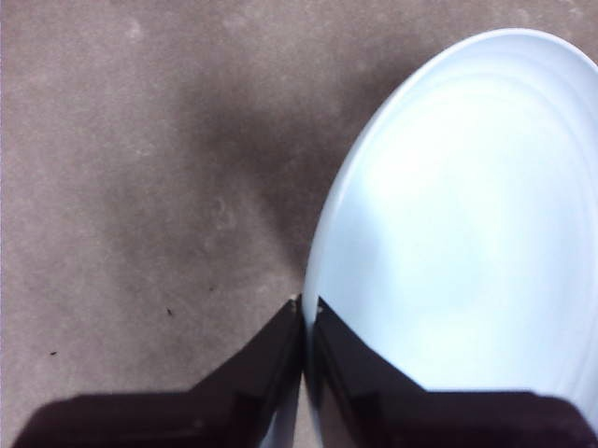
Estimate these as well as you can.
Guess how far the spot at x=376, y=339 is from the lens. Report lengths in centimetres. Around 15.8 cm.
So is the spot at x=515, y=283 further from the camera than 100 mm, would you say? Yes.
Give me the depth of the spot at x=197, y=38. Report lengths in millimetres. Around 304 mm.
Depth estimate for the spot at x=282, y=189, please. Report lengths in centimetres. Around 28.5 cm.
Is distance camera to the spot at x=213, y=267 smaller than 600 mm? Yes.
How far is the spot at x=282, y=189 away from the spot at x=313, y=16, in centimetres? Around 13.3 cm.
